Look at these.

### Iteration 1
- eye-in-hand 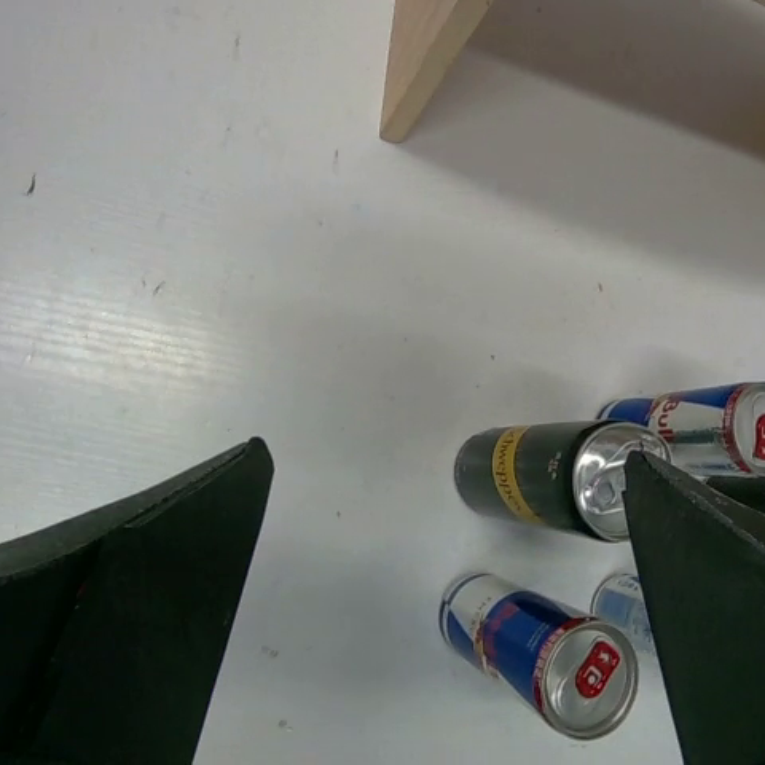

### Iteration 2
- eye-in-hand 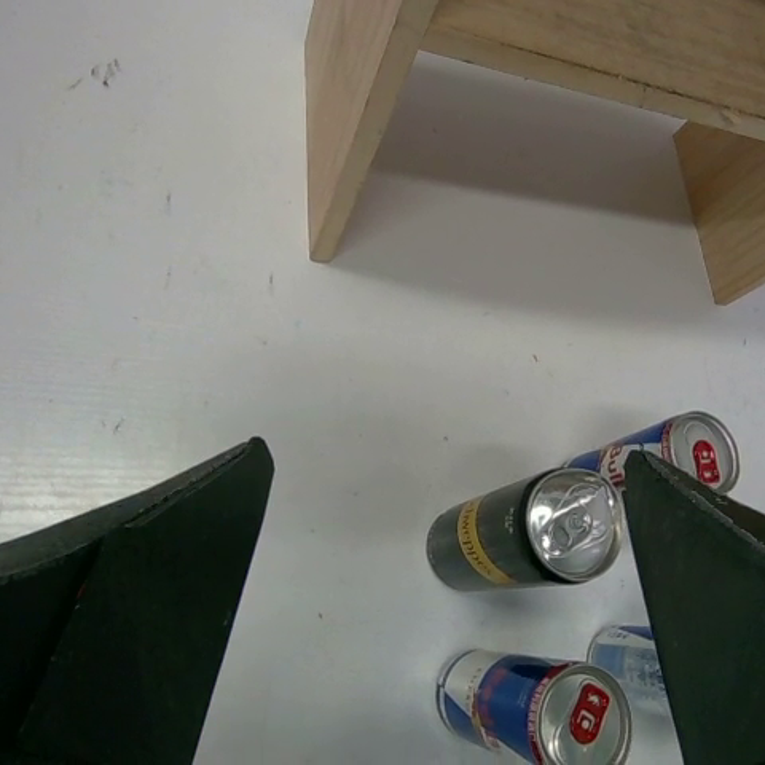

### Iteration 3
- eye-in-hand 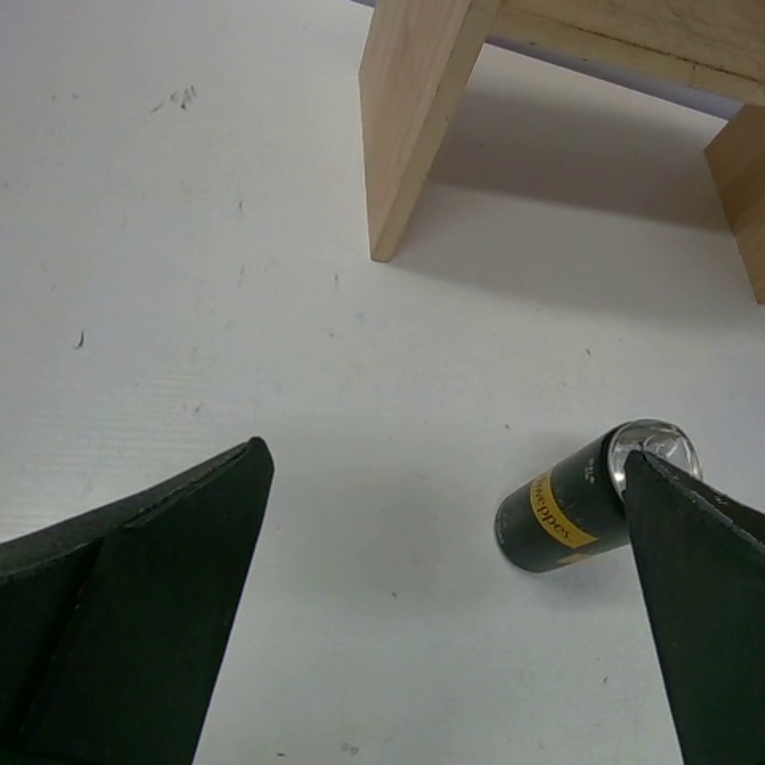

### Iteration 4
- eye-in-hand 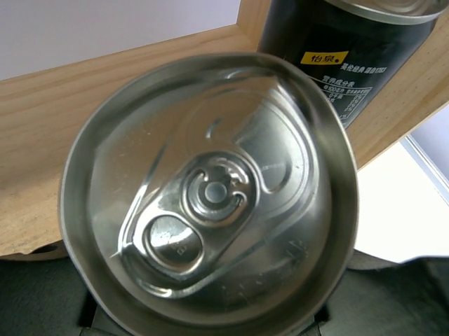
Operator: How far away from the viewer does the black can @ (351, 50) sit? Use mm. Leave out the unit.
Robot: 87
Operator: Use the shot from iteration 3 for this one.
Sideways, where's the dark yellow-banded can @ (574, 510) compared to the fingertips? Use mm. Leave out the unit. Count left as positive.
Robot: -59
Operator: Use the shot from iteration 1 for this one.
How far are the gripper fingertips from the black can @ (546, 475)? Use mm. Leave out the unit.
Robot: 148
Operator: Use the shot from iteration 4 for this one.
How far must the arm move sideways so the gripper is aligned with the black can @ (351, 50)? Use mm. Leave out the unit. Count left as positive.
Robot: -46
